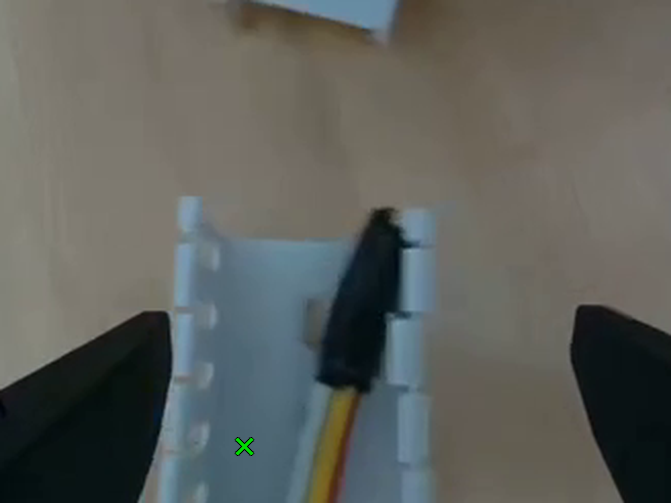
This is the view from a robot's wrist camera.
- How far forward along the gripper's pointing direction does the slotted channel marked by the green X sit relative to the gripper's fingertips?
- 4.6 centimetres
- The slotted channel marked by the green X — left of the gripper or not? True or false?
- true
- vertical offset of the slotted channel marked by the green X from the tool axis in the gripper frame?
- down 5.7 centimetres
